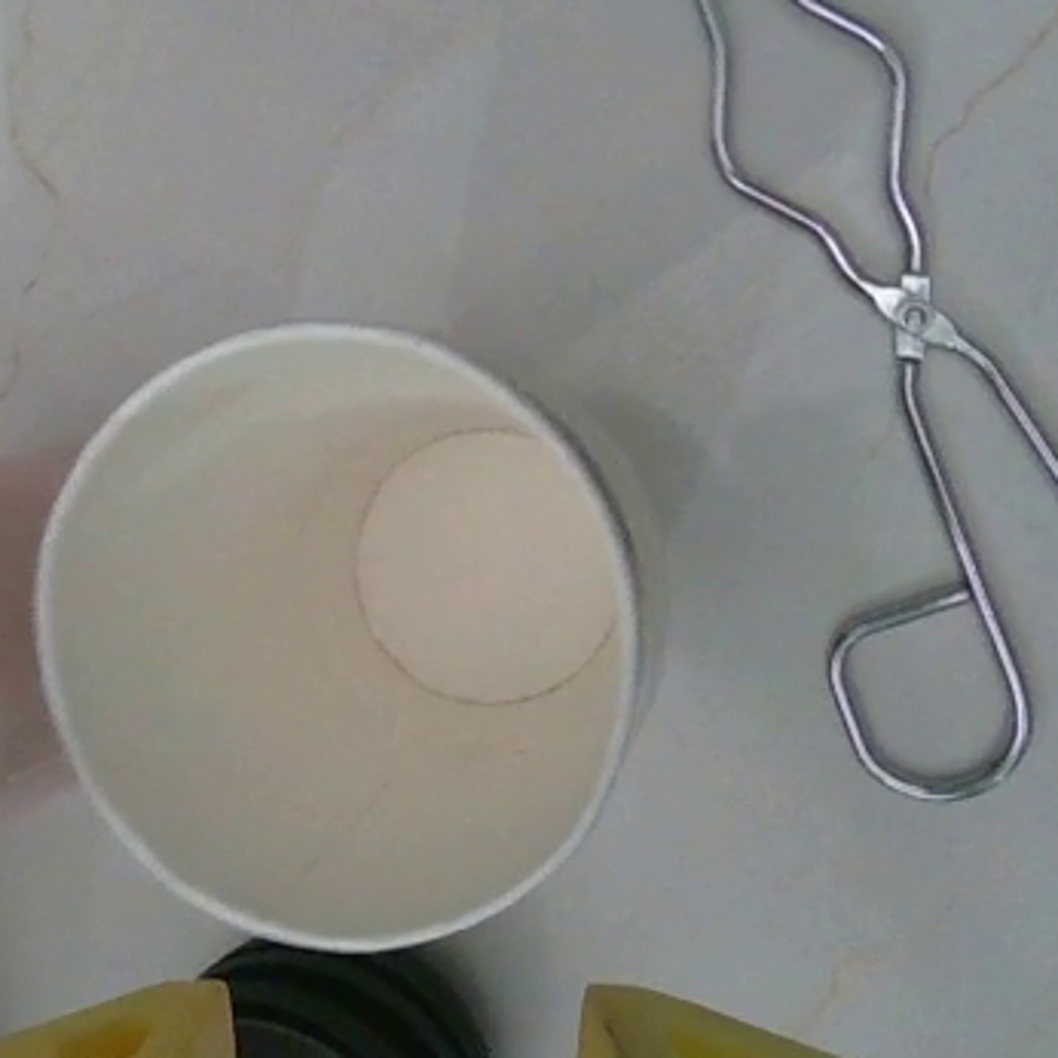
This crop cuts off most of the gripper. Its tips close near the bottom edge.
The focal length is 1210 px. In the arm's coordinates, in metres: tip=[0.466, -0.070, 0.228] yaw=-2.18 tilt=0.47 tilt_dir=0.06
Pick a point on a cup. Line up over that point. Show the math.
Cup: at (365, 518)
Where the gripper would land: (558, 814)
Offset right in the image ~ -0.071 m
Offset up in the image ~ 0.035 m
Image right, in the arm's axes = (cos(yaw), sin(yaw)) = (cos(-2.18), sin(-2.18)) = (-0.572, -0.820)
Image up, in the arm's axes = (-sin(yaw), cos(yaw)) = (0.820, -0.572)
Move = offset right * image right + offset up * image up = -0.071 * (-0.572, -0.820) + 0.035 * (0.820, -0.572) = (0.069, 0.038) m
Target = tip + move = (0.466, -0.070) + (0.069, 0.038) = (0.535, -0.032) m
Distance to move = sqrt(0.069**2 + 0.038**2) = 0.079 m
Lined up already (within 0.02 m)? 0.079 >= 0.02, so no
